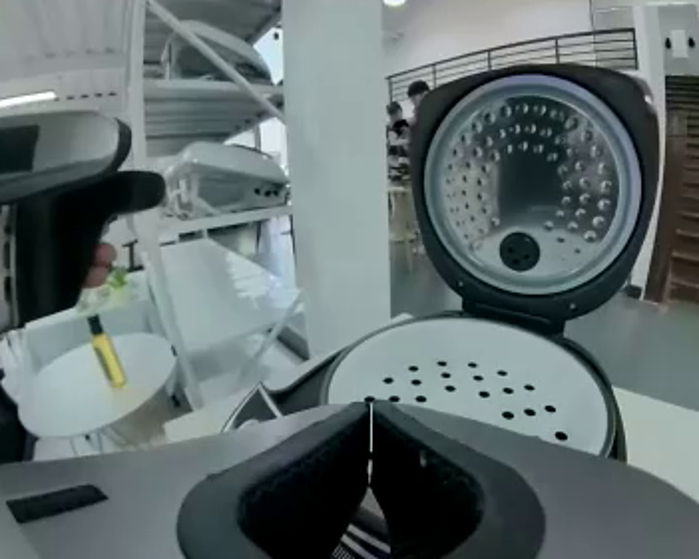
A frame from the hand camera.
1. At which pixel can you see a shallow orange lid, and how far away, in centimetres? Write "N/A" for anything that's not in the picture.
N/A
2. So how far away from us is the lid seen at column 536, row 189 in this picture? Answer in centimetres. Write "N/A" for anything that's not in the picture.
26.9 centimeters.
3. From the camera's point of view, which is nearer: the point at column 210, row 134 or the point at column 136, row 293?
The point at column 136, row 293.
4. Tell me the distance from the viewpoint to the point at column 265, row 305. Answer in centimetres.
123.8 centimeters.
